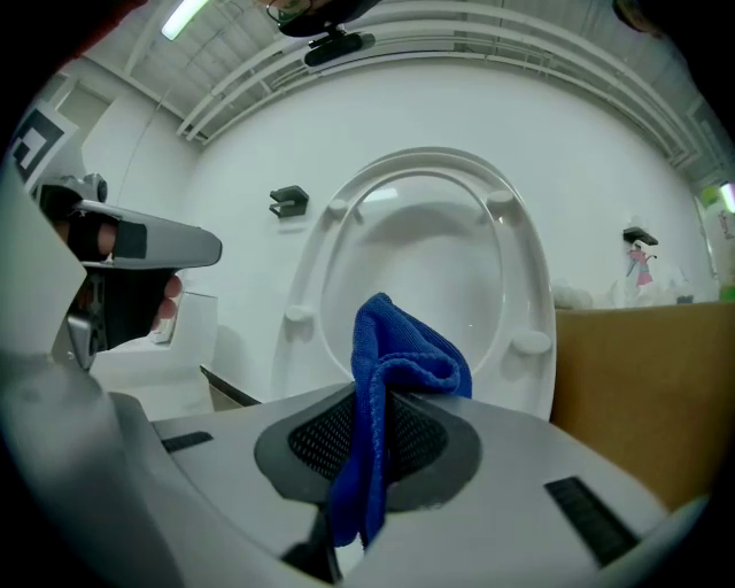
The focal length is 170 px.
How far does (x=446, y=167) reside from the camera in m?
0.304

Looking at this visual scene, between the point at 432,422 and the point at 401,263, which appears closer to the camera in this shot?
the point at 432,422

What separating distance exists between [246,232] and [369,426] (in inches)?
46.42

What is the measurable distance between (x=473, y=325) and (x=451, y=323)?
0.032m

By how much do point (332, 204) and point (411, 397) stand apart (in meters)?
0.307

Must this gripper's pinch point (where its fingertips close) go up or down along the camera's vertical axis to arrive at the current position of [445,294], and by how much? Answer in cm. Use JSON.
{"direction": "up", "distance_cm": 5.4}

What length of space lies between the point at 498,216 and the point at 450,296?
0.140m

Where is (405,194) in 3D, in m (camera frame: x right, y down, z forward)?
(0.070, -0.212, 0.329)

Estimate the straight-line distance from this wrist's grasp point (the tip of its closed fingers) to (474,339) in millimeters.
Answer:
193

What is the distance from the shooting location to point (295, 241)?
74.7 centimetres

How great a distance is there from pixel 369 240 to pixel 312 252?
110mm

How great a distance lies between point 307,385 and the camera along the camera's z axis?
0.863 ft

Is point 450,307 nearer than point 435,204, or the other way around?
point 450,307

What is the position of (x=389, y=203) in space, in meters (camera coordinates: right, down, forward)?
(0.036, -0.192, 0.335)

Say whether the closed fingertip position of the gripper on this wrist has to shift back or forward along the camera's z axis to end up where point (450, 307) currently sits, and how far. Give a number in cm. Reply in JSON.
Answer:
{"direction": "forward", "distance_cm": 14.1}

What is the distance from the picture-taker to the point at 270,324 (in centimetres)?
73.4

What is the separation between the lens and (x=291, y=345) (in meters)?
0.276

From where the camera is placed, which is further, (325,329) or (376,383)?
(325,329)

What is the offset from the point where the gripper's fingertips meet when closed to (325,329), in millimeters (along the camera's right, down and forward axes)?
(-79, 9, 200)

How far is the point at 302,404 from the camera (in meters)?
0.068

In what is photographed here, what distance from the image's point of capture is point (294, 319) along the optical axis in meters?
0.246

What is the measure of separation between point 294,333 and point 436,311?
238 millimetres

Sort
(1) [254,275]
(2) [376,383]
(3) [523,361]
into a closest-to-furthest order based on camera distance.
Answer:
(2) [376,383] → (3) [523,361] → (1) [254,275]

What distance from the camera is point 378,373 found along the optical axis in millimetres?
90

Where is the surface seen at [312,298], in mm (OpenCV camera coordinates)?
(-101, 5, 282)

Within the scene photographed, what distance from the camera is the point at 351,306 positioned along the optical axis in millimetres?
304

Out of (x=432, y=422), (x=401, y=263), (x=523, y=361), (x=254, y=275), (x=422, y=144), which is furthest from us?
(x=254, y=275)
